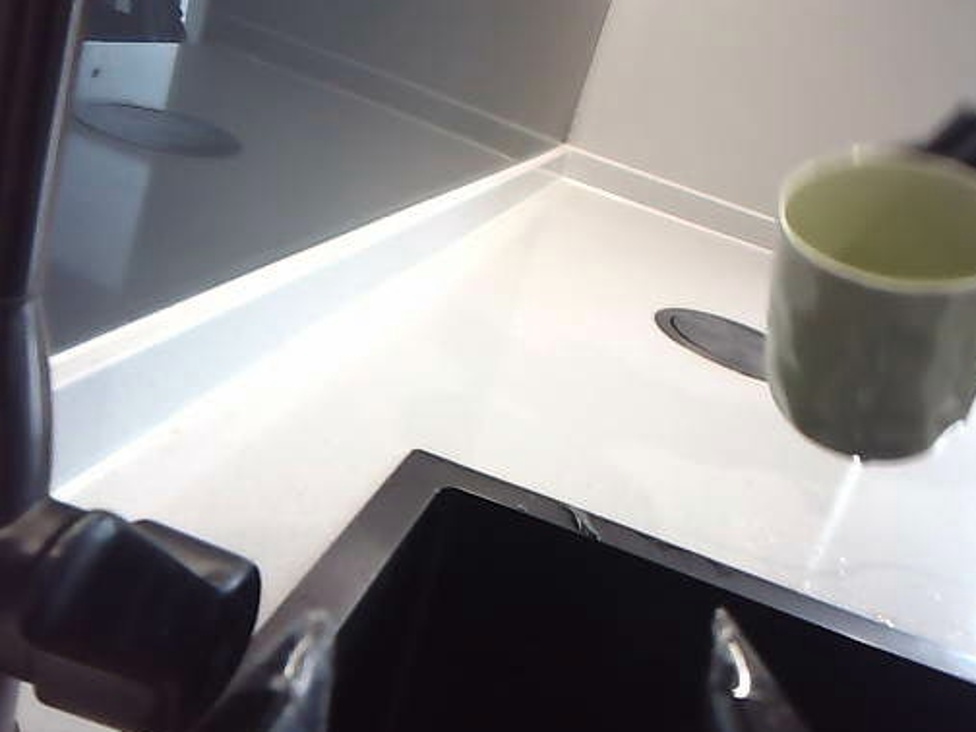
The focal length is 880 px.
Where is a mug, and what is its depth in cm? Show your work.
Location: (903, 244)
Opposite edges: (879, 457), (910, 151)
Size in pixels = √((910 − 879)² + (457 − 151)²) = 308 px
Actual size ≈ 13.0 cm
Depth = focal length × actual size / size in pixels = 880 × 13.0 / 308 = 37.1 cm
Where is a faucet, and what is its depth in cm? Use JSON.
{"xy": [86, 643], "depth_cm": 18.8}
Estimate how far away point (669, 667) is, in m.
0.445
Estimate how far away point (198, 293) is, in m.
0.456
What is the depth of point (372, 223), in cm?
68.1
